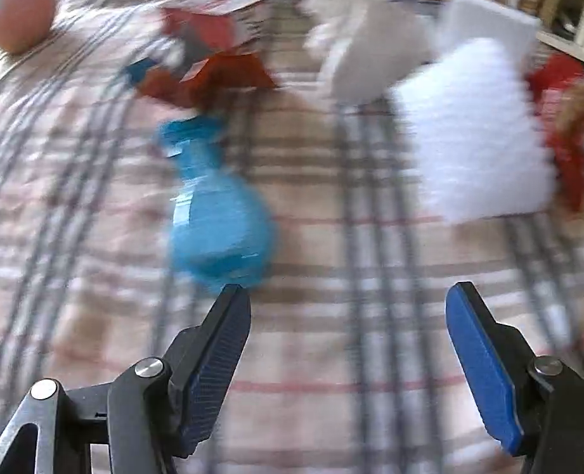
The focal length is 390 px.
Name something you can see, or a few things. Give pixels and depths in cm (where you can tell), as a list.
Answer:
- brown ball (22, 12)
- red snack bag (565, 116): 18.1 cm
- blue plastic wrapper (215, 212): 18.6 cm
- white foam sheet (475, 137): 16.0 cm
- plaid-covered table (25, 263): 17.4 cm

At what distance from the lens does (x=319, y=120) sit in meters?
0.23

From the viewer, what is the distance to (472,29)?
0.17 meters

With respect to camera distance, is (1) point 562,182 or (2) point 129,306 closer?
(2) point 129,306

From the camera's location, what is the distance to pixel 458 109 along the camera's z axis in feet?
0.54

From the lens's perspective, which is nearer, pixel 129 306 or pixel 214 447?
pixel 214 447

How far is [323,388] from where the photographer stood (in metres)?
0.14

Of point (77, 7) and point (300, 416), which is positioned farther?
point (77, 7)

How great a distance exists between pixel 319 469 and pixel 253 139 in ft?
0.58

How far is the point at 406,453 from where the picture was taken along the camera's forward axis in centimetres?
12.6

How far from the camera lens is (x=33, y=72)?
283 mm

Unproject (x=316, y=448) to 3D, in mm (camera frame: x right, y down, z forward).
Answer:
(6, 79, 130)

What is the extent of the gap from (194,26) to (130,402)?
0.31m

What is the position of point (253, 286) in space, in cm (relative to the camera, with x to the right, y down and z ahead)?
(-1.7, 2.2, 17.1)

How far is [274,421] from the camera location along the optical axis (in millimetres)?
137

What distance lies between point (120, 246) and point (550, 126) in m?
0.24

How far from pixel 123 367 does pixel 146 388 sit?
0.09 metres

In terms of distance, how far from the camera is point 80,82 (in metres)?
0.27
